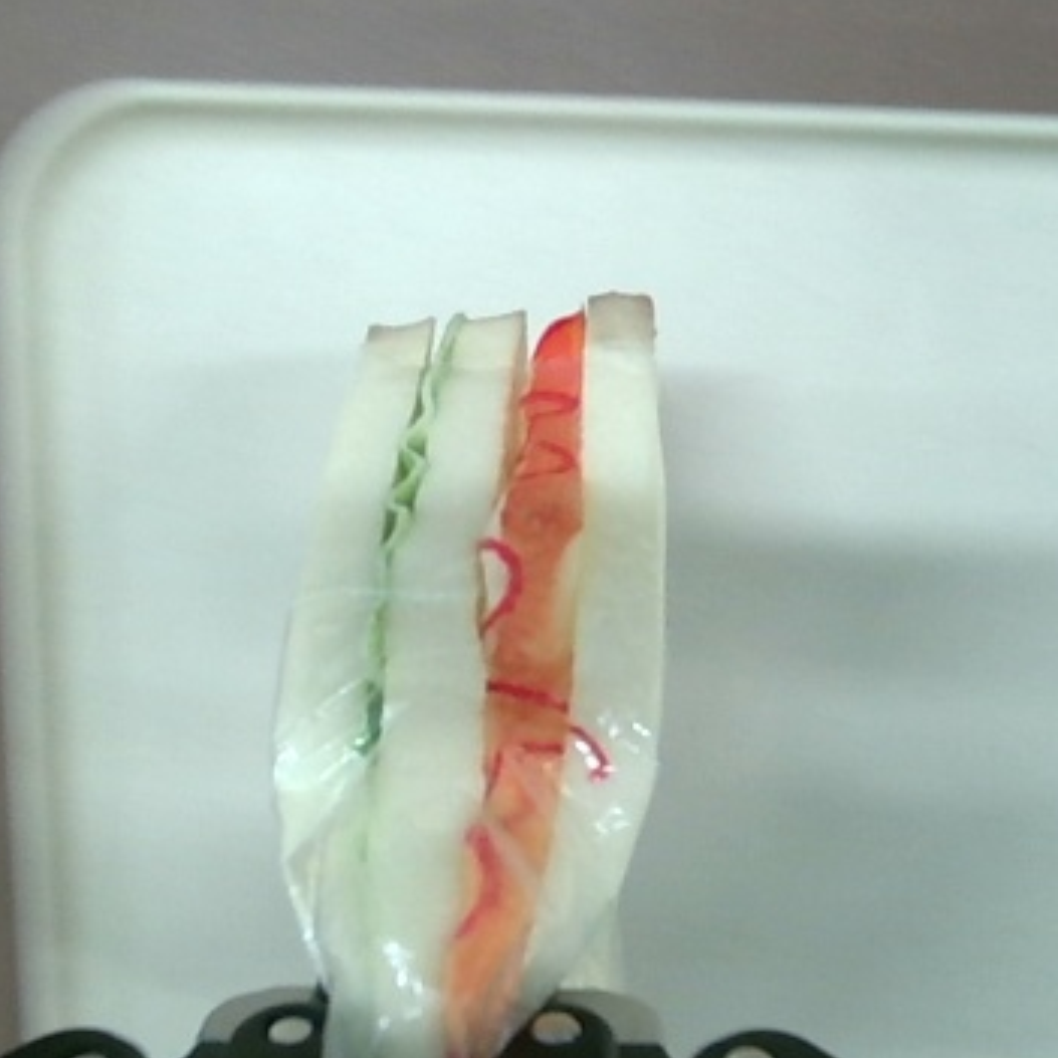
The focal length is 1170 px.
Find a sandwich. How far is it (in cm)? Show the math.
Pixel: (468, 761)
Endpoints: (272, 770), (651, 792)
Apparent span = sqrt((651 - 272)^2 + (792 - 770)^2) = 380 px
True span ≈ 4.2 cm
Distance from the camera = focal length * true span / apparent span = 1170 * 4.2 / 380 = 12.9 cm
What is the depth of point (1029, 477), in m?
0.26
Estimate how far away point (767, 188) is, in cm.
24.9
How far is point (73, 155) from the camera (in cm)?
25.4
